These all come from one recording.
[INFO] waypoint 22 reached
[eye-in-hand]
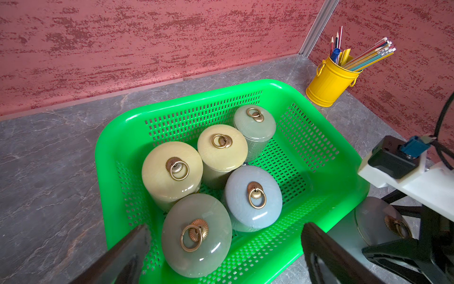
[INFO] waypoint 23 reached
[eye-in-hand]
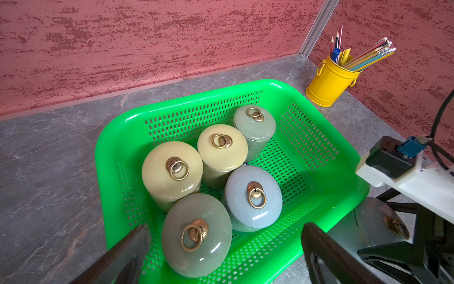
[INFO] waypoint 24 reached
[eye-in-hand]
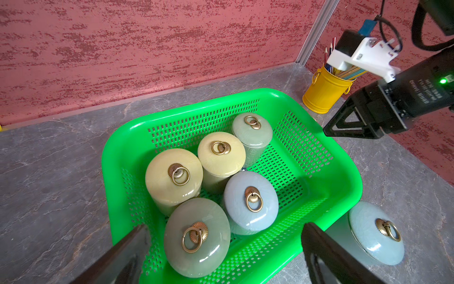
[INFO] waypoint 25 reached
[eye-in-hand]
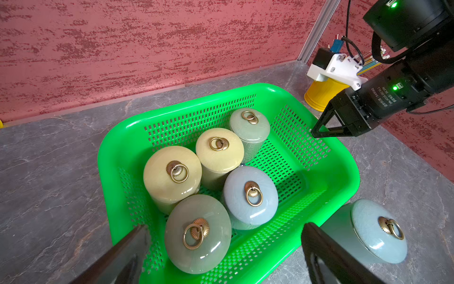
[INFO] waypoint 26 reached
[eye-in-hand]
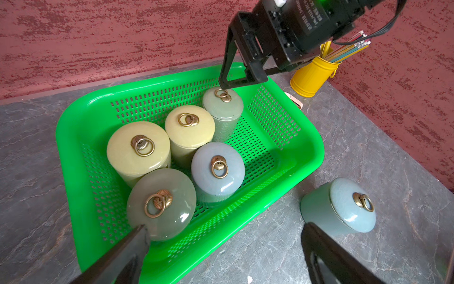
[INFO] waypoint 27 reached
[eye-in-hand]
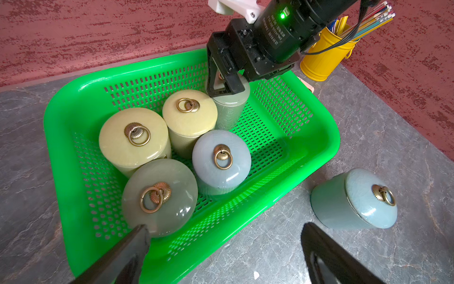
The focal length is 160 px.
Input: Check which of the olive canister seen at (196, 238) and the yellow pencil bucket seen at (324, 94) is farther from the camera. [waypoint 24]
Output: yellow pencil bucket
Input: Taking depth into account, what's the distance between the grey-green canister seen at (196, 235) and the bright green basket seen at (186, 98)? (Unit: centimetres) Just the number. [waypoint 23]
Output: 20
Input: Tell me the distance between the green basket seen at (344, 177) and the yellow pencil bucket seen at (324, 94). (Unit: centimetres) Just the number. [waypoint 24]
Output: 28
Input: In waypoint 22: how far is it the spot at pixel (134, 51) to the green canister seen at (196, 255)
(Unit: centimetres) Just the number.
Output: 41
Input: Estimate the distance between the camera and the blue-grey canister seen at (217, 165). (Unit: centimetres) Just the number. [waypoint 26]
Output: 23
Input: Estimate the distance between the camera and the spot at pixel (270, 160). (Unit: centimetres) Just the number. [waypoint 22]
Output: 35
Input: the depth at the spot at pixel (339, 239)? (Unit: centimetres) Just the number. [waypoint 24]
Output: 25
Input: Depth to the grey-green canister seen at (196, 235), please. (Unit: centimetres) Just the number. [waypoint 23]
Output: 17
